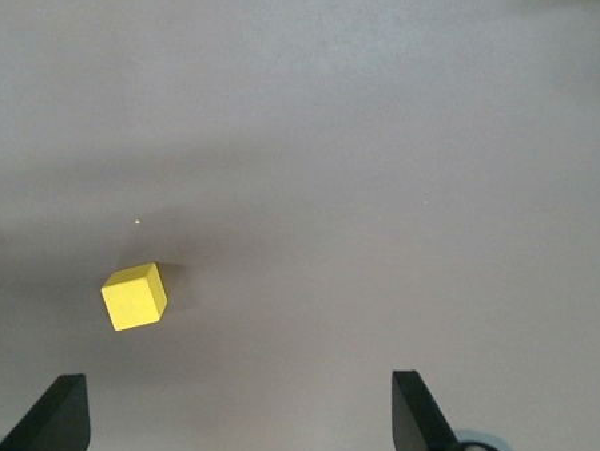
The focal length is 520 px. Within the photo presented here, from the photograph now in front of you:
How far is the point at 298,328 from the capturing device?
590 mm

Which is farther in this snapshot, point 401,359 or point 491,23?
point 401,359

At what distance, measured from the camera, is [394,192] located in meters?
0.554

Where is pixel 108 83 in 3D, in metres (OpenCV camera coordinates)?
(-0.194, -0.144, 0.508)

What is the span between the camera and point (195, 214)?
1.802 ft

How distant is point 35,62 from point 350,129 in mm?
328

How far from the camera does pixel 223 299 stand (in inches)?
22.70

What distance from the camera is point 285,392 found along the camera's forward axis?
0.611 m

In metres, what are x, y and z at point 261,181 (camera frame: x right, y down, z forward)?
(-0.041, -0.047, 0.543)

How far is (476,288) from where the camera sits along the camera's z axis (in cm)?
58.8

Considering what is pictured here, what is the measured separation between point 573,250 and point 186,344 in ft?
1.450

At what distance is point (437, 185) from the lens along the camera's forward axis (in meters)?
0.554

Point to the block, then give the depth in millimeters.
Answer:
(135, 296), 516 millimeters

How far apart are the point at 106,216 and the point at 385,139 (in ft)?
1.006

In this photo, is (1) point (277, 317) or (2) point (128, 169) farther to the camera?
(1) point (277, 317)

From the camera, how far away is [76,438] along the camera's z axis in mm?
148

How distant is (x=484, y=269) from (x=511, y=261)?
0.099ft

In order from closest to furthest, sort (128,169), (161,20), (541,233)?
(161,20) < (128,169) < (541,233)
